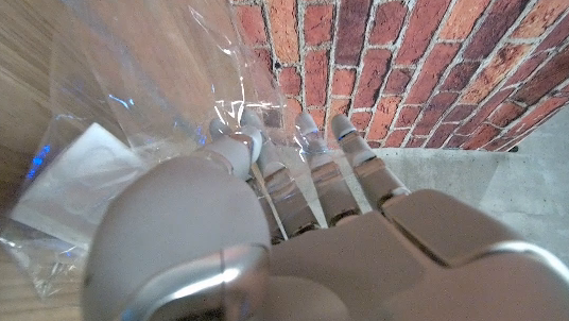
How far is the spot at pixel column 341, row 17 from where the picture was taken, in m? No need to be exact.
Depth: 0.47 m.
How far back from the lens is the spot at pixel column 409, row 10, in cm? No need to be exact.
45 cm, roughly.
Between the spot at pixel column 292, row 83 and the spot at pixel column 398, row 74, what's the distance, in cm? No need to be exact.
Approximately 26 cm.
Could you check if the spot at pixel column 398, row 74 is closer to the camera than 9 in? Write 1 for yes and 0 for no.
0
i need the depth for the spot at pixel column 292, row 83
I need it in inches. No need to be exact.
25 in from the camera.
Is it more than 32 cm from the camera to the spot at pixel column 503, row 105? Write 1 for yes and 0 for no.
1
